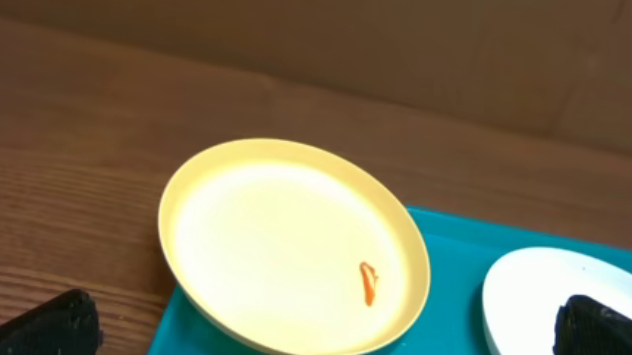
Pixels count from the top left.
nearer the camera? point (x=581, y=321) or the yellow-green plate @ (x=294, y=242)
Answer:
point (x=581, y=321)
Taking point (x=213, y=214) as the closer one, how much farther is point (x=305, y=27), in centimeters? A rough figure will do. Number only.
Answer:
24
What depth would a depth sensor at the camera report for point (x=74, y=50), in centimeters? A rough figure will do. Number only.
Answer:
54
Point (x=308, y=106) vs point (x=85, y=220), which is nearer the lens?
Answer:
point (x=85, y=220)
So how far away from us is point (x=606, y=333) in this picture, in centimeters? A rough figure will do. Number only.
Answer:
8
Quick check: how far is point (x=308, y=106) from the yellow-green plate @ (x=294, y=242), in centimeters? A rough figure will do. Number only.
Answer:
24
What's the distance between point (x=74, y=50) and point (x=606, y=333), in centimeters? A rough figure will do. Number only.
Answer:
59
